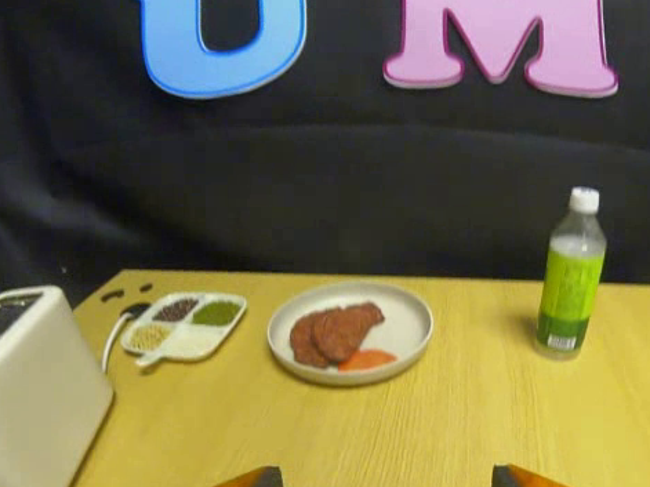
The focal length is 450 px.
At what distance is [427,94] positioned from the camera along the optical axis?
60.7cm

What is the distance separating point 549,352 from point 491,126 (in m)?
0.372

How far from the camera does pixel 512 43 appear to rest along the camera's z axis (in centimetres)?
54.5

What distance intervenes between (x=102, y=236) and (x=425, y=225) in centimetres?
63.3

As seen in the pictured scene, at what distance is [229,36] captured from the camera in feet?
2.075

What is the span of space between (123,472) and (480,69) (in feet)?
2.304

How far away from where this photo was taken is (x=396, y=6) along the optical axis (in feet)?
1.839

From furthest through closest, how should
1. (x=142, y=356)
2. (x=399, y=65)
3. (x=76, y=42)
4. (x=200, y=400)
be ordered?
(x=76, y=42) > (x=399, y=65) > (x=142, y=356) > (x=200, y=400)

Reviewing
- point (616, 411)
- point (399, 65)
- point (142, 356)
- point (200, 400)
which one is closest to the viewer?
point (616, 411)

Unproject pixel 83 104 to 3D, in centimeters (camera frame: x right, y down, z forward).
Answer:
(-46.6, -31.6, 73.9)

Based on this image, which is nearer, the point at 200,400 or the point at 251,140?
the point at 200,400

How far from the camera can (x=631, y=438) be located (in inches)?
12.13

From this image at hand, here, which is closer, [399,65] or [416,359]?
[416,359]

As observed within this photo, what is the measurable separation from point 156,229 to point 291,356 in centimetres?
46.4

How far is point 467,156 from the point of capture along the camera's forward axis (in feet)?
2.073

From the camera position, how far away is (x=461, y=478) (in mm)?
308

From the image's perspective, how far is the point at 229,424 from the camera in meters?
0.406

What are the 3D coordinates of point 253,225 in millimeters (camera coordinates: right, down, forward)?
(-123, -37, 767)

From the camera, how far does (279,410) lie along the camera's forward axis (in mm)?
421

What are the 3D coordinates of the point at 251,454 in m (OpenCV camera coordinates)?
(-0.073, 0.213, 0.363)

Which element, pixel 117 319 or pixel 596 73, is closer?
pixel 596 73

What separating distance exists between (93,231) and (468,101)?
747 millimetres

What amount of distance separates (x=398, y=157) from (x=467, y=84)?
0.530ft
